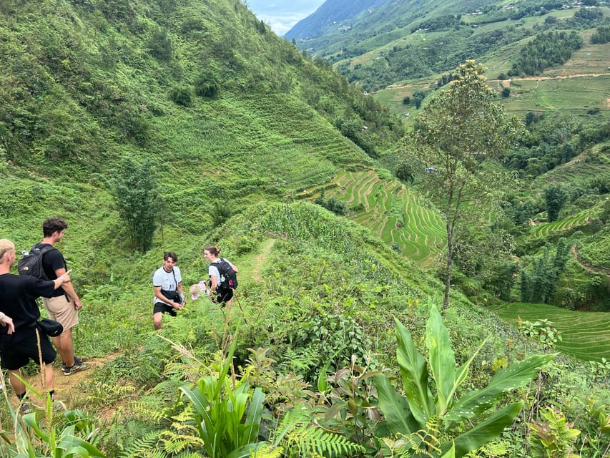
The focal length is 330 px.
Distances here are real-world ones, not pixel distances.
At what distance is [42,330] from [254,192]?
23868 millimetres

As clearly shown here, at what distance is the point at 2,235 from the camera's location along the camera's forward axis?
41.2ft

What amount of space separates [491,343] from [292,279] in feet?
8.85

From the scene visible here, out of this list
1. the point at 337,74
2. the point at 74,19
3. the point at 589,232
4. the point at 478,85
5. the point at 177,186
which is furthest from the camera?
the point at 337,74

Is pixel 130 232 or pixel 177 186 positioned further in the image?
pixel 177 186

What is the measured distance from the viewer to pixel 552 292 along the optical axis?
100 feet

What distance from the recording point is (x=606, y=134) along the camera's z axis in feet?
187

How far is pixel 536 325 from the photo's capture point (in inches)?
128

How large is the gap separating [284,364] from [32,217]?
1712 centimetres

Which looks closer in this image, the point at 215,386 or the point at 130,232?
the point at 215,386

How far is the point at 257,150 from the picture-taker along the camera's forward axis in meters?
31.8

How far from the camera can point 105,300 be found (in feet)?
27.9

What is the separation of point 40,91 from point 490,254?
27532 mm

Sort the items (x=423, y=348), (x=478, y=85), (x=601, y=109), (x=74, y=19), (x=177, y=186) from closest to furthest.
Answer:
(x=423, y=348) < (x=478, y=85) < (x=177, y=186) < (x=74, y=19) < (x=601, y=109)

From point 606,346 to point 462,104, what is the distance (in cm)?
1750

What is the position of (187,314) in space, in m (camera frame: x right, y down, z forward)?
(-1.40, 1.02, 3.95)

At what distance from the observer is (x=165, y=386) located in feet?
7.49

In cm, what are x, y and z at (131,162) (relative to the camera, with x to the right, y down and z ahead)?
(-886, -339, 1691)

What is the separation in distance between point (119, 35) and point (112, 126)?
50.0ft

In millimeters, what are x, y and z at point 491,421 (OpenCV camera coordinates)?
(843, 867, 1492)

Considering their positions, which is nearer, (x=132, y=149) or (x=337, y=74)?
(x=132, y=149)

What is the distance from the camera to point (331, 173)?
109 ft

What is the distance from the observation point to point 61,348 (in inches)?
147
